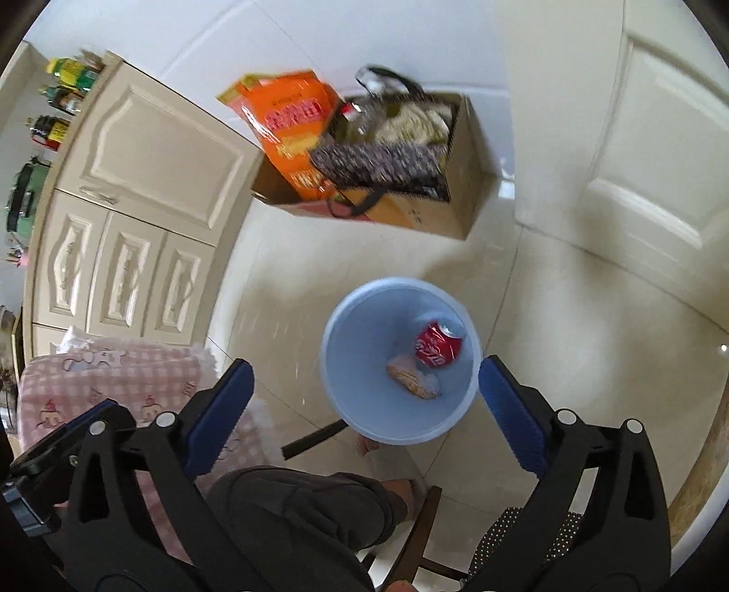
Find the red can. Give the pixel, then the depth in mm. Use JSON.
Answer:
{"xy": [438, 346], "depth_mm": 566}

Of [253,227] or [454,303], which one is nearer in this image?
[454,303]

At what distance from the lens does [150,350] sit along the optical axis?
0.375m

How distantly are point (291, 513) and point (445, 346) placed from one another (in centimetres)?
44.3

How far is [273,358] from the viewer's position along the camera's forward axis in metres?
0.840

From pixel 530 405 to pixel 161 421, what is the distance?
4.59 inches

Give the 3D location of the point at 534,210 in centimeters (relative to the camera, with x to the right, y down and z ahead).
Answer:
(33.6, -14.1, 48.0)

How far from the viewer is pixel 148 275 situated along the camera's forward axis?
2.399ft

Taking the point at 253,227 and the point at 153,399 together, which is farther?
the point at 253,227

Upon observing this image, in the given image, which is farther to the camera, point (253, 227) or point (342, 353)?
point (253, 227)

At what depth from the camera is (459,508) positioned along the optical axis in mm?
493

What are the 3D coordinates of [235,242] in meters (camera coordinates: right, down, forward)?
(-0.514, -0.151, 1.018)

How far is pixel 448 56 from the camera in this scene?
316mm

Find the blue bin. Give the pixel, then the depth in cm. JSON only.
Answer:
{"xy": [346, 319], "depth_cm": 45.8}

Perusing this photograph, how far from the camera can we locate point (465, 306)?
2.020 ft

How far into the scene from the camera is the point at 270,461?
1.144 ft

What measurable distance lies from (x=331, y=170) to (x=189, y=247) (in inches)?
26.16

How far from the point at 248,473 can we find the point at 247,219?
965 millimetres

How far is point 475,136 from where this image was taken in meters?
0.501
